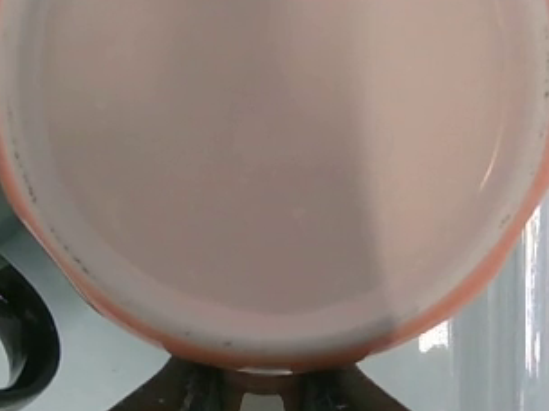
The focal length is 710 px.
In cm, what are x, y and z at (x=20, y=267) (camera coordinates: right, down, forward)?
(-6.7, 1.7, 18.6)

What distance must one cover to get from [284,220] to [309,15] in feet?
0.09

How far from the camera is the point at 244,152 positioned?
0.10 m

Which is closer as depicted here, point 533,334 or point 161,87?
point 161,87

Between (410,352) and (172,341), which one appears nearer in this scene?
(172,341)

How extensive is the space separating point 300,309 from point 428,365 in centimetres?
10.6

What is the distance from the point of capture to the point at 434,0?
94 mm

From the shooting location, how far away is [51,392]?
0.643 feet

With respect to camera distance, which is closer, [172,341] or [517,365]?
[172,341]

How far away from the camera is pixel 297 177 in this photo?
0.10m

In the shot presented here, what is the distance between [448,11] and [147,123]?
0.04m

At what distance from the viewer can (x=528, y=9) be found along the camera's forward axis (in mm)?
94

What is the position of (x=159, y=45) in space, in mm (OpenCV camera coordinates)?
(-15, -21, 95)

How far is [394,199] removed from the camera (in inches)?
3.80

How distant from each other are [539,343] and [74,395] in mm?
130

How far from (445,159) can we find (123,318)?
49mm

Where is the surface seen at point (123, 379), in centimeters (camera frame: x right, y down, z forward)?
(-4.2, 4.9, 19.5)

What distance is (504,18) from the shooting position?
3.71 inches

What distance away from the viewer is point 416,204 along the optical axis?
0.10 meters

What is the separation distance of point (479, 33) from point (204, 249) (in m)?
0.05

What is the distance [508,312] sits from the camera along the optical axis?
0.19 m
